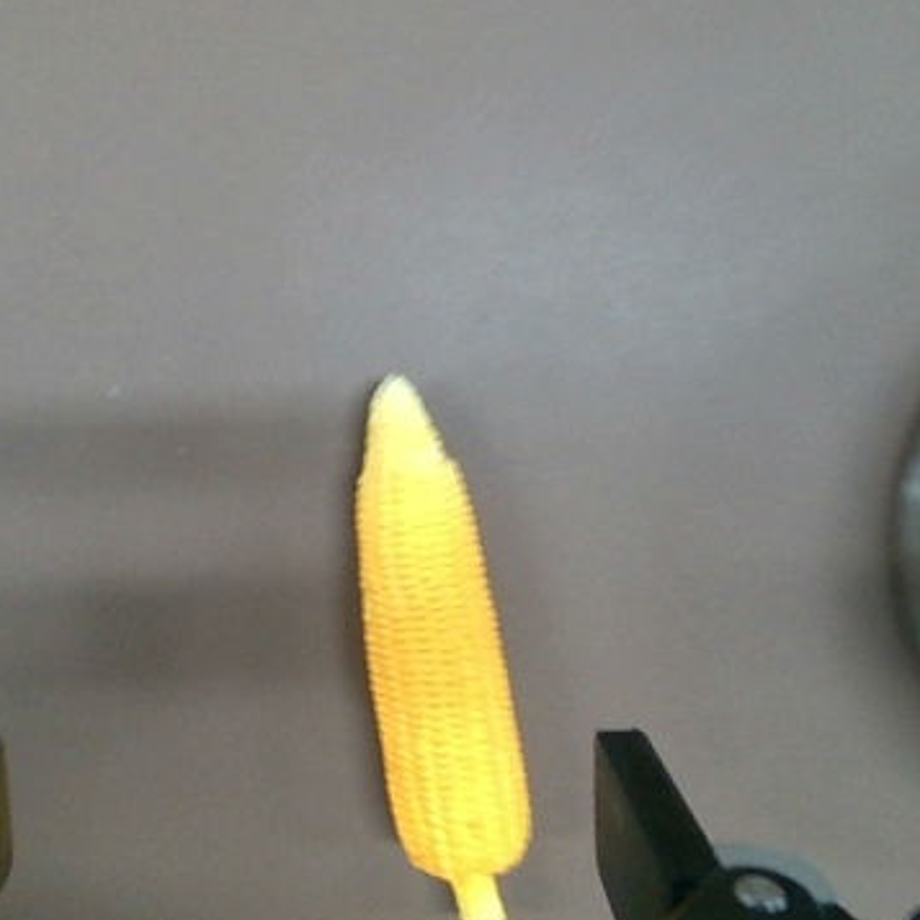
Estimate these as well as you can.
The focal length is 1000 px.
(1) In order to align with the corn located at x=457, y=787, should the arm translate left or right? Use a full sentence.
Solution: With respect to the fingers, the corn located at x=457, y=787 is located on the right.
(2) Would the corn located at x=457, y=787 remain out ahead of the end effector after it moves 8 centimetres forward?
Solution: yes
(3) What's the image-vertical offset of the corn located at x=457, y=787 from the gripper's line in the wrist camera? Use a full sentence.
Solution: The up/down move of the end effector in its own frame that lines it up with the corn located at x=457, y=787 is 9.7 centimetres down.
